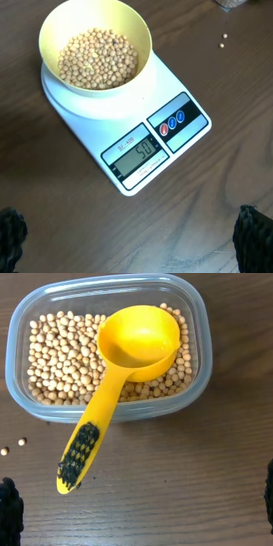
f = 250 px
do i go right to grab the bowl at 95,52? Yes or no?
=> no
How far above or below the gripper's pointing line is the bowl at 95,52 in the wrist camera image, in cm?
=> 3.4 centimetres up
How far the fingers are from the scale at 138,144, in cm?
=> 20.5 centimetres
